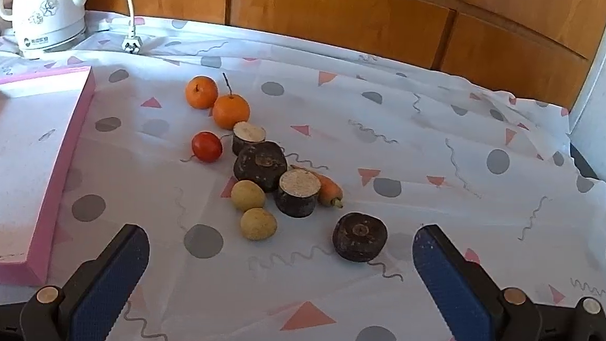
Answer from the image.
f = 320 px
The width of the small red fruit at column 206, row 146 is 3 centimetres.
In the real scene, the small red fruit at column 206, row 146 and the white kettle at column 44, row 12 are separated by 42 centimetres, point to point.
The nearer to the camera, of the small carrot at column 329, row 187 and the white kettle at column 44, row 12, is the small carrot.
The image puts the small red fruit at column 206, row 146 at a depth of 29 centimetres.
